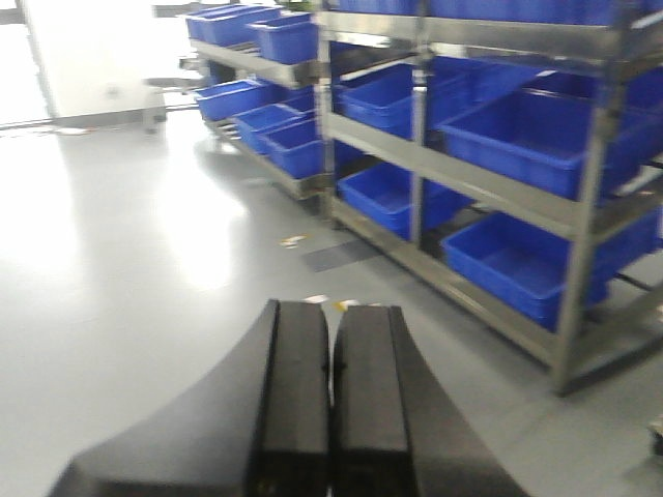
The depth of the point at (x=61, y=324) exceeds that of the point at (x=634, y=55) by 72 cm.
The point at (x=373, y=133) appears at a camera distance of 190 cm.
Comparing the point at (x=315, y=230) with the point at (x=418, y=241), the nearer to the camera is the point at (x=418, y=241).
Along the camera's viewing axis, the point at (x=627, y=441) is 133 cm out.
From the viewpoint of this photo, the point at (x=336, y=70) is 211 cm away.
